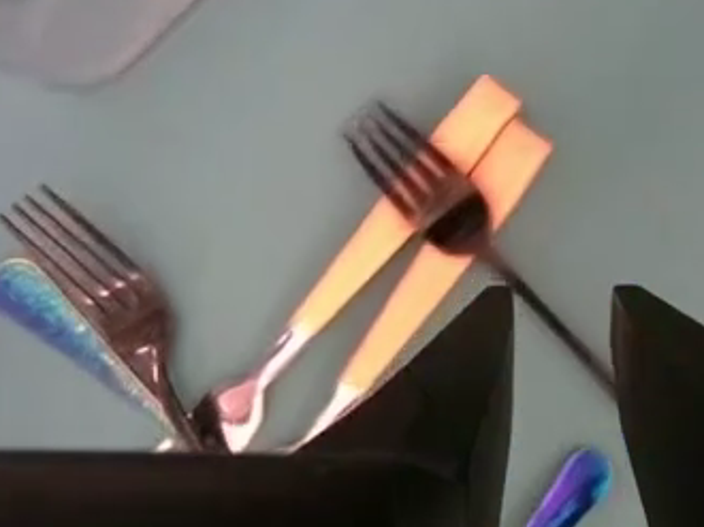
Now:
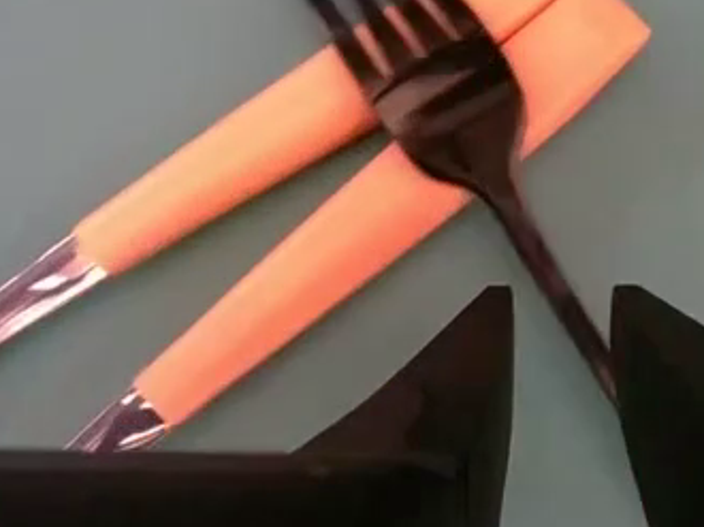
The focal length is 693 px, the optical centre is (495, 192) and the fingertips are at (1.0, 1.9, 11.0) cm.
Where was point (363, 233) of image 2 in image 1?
[425, 290]
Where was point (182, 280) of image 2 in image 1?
[347, 326]
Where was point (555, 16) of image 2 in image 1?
[498, 148]
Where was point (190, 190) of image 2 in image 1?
[341, 287]
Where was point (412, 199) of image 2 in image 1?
[444, 267]
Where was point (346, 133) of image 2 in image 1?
[404, 241]
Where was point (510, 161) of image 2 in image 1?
[489, 235]
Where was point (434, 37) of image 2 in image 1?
[434, 180]
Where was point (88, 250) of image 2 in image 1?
[303, 322]
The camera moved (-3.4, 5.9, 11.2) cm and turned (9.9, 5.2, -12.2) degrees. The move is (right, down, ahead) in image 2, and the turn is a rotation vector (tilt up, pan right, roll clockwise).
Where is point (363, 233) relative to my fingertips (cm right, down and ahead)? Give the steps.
Same point in image 1: (425, 290)
Lens distortion: small
Without the rotation = (425, 290) rotated by (-9.9, -5.2, 12.2) degrees = (324, 393)
Shift in y = 393 - 233 = 160 px
Pixels from centre = 393 - 192 = 201 px
Depth = (focal length * move down - pixels from centre * move ahead) / shift = (693 * 5.9 - 201 * 11.2) / 160 = (4088.7 - 2251.2) / 160 = 1837.5 / 160 = 11.5 cm
Right of the camera = (x - centre x) * depth / focal length = (363 - 495) * 11.5 / 693 = -2.2 cm
Down from the camera = (y - centre y) * depth / focal length = (233 - 192) * 11.5 / 693 = 0.7 cm
From the fingertips = (right, down, depth) - fingertips = (-2.2, 0.7, 11.5) - (1.0, 1.9, 11.0) = (-3.2, -1.2, 0.5) cm
Between the fingers? maybe
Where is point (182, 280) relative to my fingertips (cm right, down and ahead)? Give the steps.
Same point in image 1: (347, 326)
Lens distortion: small
Without the rotation = (347, 326) rotated by (-9.9, -5.2, 12.2) degrees = (231, 416)
Shift in y = 416 - 280 = 136 px
Pixels from centre = 416 - 192 = 224 px
Depth = (focal length * move down - pixels from centre * move ahead) / shift = (693 * 5.9 - 224 * 11.2) / 136 = (4088.7 - 2508.8) / 136 = 1579.9 / 136 = 11.6 cm
Right of the camera = (x - centre x) * depth / focal length = (182 - 495) * 11.6 / 693 = -5.2 cm
Down from the camera = (y - centre y) * depth / focal length = (280 - 192) * 11.6 / 693 = 1.5 cm
From the fingertips = (right, down, depth) - fingertips = (-5.2, 1.5, 11.6) - (1.0, 1.9, 11.0) = (-6.2, -0.4, 0.6) cm
Between the fingers? no
